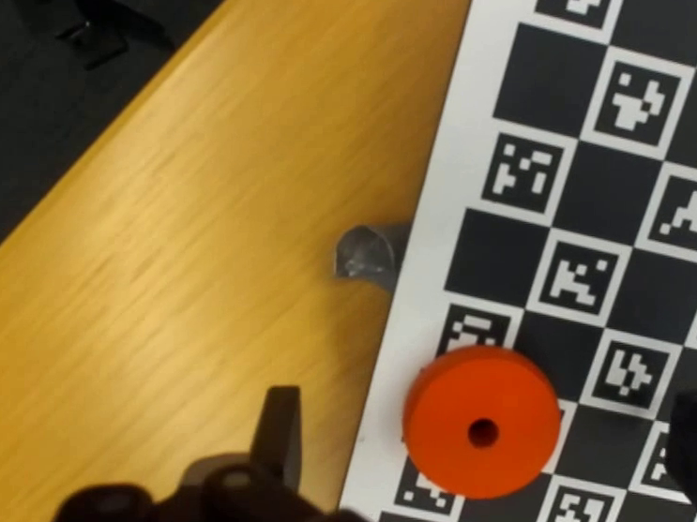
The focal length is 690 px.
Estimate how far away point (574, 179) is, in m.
0.15
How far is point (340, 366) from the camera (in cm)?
19.1
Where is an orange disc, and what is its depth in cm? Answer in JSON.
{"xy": [481, 403], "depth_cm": 15.9}
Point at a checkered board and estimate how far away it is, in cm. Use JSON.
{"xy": [686, 220], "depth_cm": 15.8}
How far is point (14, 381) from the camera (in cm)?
19.8
